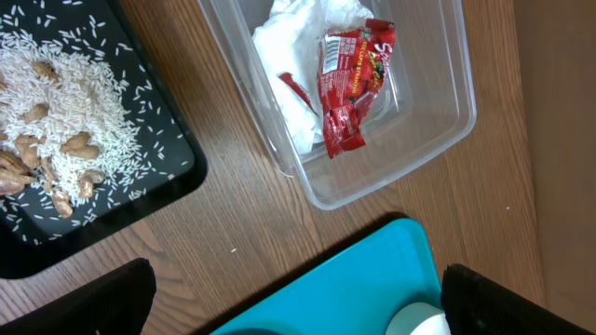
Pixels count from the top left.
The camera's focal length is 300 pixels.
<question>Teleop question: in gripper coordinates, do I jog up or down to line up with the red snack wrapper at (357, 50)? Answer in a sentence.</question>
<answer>The gripper should go up.</answer>
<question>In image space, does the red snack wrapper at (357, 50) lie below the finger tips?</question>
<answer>No.</answer>
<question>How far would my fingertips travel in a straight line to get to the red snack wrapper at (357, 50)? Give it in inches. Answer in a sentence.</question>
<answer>It measures 8.9 inches.</answer>
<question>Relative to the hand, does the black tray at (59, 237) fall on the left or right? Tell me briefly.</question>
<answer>Looks like left.</answer>
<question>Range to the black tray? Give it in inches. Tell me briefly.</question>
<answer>Depth: 10.8 inches.</answer>
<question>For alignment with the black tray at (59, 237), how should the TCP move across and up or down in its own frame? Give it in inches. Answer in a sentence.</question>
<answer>Shift 8.7 inches to the left and 4.2 inches down.</answer>
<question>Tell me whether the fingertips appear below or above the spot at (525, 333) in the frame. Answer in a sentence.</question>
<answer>In the frame, the fingertips are above the spot at (525, 333).</answer>
